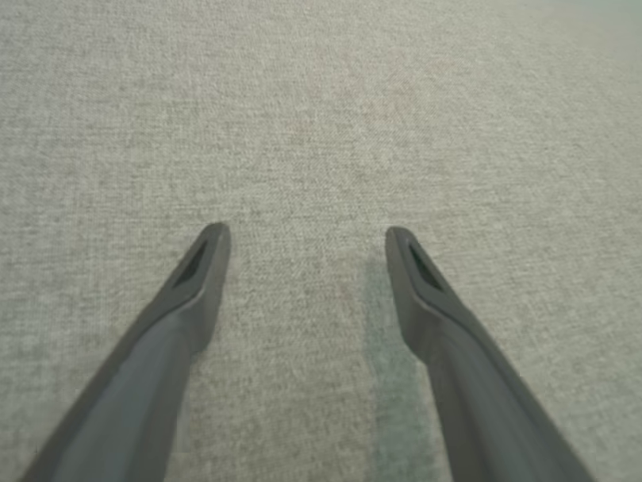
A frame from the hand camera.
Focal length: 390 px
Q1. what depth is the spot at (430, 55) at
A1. 7.2 in

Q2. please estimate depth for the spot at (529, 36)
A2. 9.4 in

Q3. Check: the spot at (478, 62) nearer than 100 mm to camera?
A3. no

